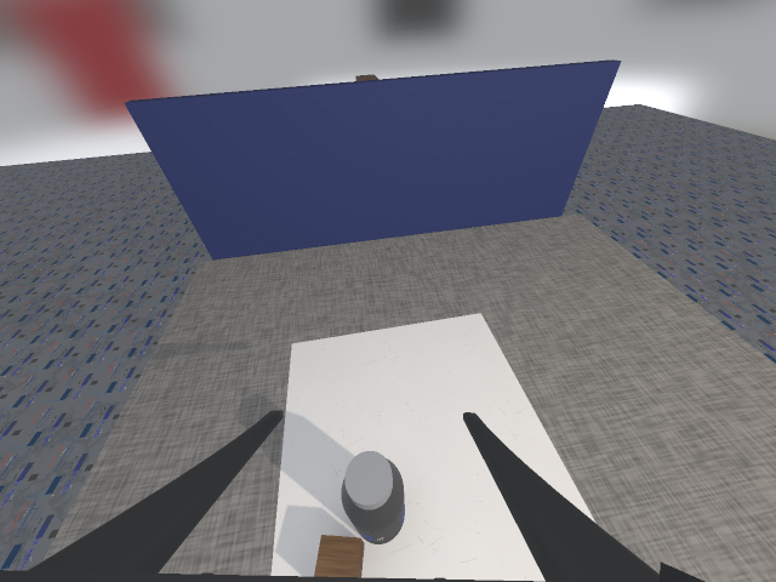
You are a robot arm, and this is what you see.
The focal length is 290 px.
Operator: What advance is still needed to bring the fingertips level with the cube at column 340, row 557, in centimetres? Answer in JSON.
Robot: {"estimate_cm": 5.7}
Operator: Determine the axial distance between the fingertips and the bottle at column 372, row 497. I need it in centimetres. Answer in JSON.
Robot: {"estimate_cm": 2.6}
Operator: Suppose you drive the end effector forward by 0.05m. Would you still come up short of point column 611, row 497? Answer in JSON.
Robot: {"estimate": true}
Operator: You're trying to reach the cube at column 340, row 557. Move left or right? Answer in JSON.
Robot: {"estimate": "left"}
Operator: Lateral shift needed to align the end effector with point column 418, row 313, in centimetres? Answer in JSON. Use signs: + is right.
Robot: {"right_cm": 4.7}
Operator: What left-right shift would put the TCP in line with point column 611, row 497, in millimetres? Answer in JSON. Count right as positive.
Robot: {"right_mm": 197}
